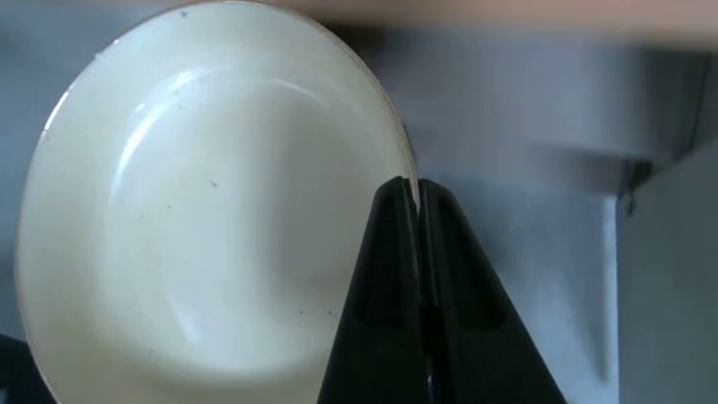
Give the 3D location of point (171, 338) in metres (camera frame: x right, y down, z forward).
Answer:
(-0.071, 0.052, 0.171)

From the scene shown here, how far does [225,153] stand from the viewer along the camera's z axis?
173 millimetres

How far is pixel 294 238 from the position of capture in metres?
0.165

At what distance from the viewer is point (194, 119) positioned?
0.174 meters

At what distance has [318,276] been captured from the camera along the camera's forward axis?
16.2cm

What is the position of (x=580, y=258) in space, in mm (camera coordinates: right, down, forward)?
(469, 120, 907)

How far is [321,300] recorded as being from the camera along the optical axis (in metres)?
0.161

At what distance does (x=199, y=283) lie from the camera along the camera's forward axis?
0.173m

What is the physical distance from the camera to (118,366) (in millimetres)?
163

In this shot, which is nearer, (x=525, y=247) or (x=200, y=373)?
(x=200, y=373)

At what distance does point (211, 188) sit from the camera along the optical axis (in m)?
0.175

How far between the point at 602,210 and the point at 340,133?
89.5cm

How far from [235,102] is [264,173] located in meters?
0.029

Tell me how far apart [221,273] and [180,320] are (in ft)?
0.078

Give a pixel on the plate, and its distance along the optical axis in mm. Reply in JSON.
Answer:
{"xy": [207, 207], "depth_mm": 175}

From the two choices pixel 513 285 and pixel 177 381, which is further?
pixel 513 285

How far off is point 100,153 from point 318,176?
8.7cm

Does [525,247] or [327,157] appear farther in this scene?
[525,247]
